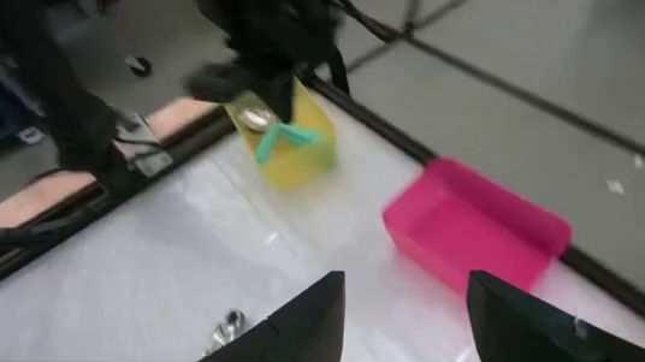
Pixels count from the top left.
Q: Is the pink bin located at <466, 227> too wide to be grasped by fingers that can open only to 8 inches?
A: no
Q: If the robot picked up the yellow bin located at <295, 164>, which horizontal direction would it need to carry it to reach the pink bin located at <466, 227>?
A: right
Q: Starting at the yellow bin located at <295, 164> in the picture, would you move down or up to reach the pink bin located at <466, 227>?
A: down
